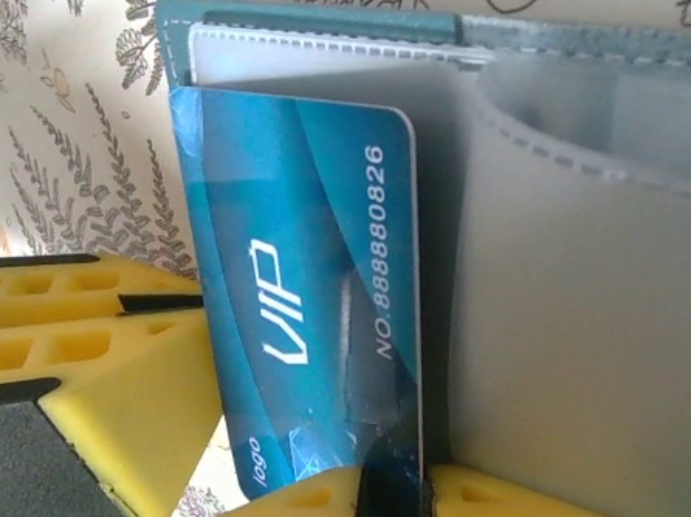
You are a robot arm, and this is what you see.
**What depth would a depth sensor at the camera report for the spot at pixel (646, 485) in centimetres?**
6 cm.

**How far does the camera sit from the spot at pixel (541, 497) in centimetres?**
7 cm.

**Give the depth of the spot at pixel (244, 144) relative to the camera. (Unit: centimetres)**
9 cm.

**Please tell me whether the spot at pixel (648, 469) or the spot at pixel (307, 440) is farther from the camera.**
The spot at pixel (307, 440).

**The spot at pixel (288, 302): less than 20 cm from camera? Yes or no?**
Yes.

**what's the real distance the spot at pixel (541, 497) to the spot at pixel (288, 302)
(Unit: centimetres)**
4 cm.

